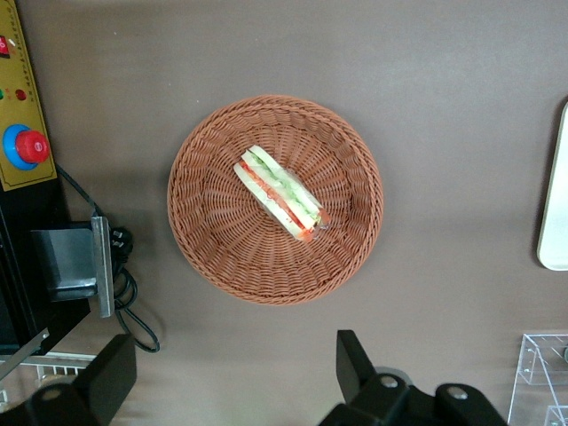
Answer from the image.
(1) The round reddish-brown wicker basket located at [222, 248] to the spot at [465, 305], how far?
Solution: 15.9 inches
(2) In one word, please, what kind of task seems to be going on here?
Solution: Manipulation
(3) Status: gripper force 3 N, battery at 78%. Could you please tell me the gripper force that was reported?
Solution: The reported gripper force is 3 N.
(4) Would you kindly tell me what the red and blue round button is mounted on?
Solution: The yellow panel.
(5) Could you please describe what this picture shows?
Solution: A wrapped sandwich-like item sits in a round woven basket on a grey surface, with a yellow control panel, black robot parts and some white and clear containers around the edges.
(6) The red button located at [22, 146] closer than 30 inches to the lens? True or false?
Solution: true
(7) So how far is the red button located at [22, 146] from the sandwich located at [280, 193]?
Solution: 13.1 inches
